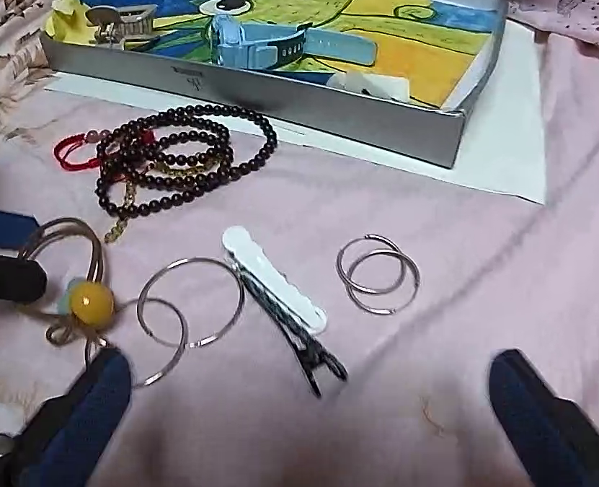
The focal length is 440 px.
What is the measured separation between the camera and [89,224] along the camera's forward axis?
205 millimetres

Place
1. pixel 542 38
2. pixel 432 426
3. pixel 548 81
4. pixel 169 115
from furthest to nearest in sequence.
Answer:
1. pixel 542 38
2. pixel 548 81
3. pixel 169 115
4. pixel 432 426

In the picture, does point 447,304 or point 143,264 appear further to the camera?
point 143,264

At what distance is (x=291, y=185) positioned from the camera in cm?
21.8

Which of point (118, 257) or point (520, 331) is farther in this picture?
point (118, 257)

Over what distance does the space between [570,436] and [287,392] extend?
0.320ft

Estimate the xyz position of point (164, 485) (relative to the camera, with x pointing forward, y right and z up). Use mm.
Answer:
(126, -45, -80)

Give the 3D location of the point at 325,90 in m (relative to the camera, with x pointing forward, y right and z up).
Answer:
(0.217, 0.013, 0.078)

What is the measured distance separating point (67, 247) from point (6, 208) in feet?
0.200

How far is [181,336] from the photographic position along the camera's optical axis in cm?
16.5

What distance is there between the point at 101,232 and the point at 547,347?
20.3 cm

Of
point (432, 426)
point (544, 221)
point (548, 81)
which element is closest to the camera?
point (432, 426)

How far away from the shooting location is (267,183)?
0.219 meters

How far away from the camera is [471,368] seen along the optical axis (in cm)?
14.6

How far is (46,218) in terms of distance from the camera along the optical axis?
207 millimetres

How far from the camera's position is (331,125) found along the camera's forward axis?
0.782ft

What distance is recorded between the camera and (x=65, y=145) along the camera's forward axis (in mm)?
248

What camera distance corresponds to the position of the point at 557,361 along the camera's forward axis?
0.461 ft

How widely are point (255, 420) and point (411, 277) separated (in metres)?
0.085

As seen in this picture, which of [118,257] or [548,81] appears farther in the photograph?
[548,81]

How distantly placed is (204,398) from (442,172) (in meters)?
0.160

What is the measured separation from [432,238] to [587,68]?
0.803 ft

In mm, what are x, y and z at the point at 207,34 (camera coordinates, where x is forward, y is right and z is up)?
(331, -76, 171)
